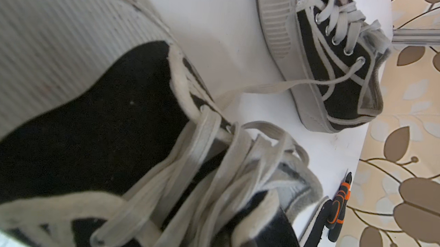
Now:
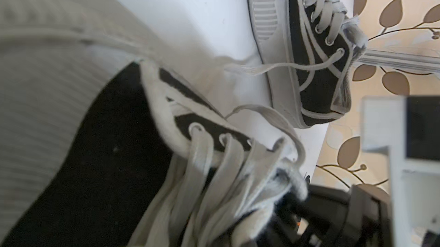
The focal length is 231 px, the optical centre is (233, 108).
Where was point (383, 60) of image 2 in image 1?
[432, 39]
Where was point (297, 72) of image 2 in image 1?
[317, 85]
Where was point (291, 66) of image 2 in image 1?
[310, 82]
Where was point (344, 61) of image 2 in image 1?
[366, 69]
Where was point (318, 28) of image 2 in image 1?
[334, 40]
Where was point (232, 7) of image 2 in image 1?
[245, 37]
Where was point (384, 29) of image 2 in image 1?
[431, 5]
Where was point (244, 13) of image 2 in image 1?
[258, 38]
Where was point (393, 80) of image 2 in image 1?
out of view
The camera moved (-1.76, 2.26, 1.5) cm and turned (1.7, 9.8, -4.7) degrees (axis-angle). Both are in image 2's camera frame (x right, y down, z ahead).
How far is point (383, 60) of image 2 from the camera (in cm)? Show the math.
In image 1: (432, 39)
Lens distortion: small
Without the rotation = (432, 39) rotated by (-1.7, -9.8, 4.7) degrees = (374, 67)
Disparity in x = 374 - 383 = -9 px, too small to triangulate
Depth ≈ 77.2 cm
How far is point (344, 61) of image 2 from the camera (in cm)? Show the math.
In image 1: (366, 69)
Lens distortion: small
Without the rotation = (366, 69) rotated by (-1.7, -9.8, 4.7) degrees = (320, 87)
Disparity in y = 87 - 61 = 26 px
Pixels from centre = 87 - 108 = -21 px
Depth = (focal length · move down - pixels from centre · move ahead) / disparity = (231 · 2.26 - (-21) · 1.5) / 26 = (522.06 - (-31.5)) / 26 = 553.56 / 26 = 21.3 cm
